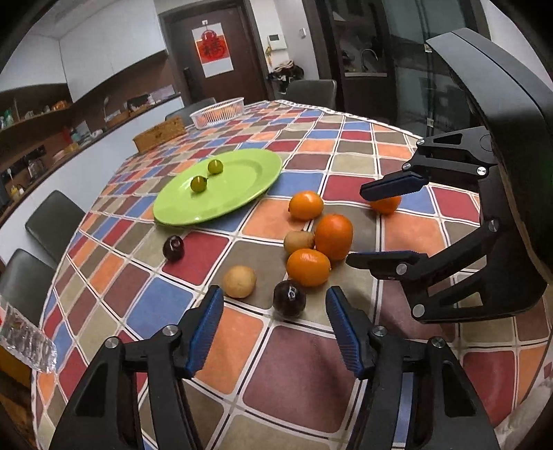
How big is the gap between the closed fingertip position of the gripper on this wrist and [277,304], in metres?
0.020

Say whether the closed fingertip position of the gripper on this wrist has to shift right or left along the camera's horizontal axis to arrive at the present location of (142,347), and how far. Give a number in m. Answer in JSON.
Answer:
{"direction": "left", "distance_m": 0.053}

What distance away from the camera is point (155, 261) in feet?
0.778

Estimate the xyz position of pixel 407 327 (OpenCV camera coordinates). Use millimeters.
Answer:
(99, 68, 125)

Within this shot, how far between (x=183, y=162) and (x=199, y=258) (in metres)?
0.380

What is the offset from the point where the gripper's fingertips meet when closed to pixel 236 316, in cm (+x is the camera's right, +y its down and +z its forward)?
(-3.1, 3.2, 3.5)

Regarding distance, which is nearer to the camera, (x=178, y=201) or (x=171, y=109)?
(x=178, y=201)

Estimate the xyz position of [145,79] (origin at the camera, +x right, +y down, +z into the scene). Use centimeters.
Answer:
(-127.8, -154.7, 139.4)

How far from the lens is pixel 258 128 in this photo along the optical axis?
1.883 feet

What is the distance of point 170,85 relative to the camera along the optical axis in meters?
1.528

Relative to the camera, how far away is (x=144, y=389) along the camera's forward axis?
121 mm

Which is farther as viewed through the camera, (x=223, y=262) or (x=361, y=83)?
(x=361, y=83)

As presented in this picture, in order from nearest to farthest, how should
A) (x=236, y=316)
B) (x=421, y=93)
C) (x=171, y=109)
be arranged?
1. (x=236, y=316)
2. (x=421, y=93)
3. (x=171, y=109)

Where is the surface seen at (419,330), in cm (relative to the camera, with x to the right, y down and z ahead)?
(10.8, 7.1, 11.9)

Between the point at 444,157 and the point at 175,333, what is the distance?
0.200m

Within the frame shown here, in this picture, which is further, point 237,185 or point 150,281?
point 237,185

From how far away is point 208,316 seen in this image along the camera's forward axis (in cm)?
9.5

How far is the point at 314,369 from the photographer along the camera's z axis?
0.401 ft

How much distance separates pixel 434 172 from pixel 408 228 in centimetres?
9.1

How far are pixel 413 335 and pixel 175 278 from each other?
0.230 metres

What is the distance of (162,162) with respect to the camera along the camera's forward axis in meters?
0.573

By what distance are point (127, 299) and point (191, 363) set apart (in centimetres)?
19.8

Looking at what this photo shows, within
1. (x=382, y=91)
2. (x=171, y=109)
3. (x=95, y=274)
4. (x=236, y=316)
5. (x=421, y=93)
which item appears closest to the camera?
(x=236, y=316)

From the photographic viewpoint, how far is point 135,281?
0.218 metres

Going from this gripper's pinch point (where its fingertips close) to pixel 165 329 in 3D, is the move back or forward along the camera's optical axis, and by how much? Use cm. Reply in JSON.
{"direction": "back", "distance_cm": 5.5}

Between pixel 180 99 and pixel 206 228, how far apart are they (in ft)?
6.154

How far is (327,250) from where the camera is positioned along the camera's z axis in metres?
0.168
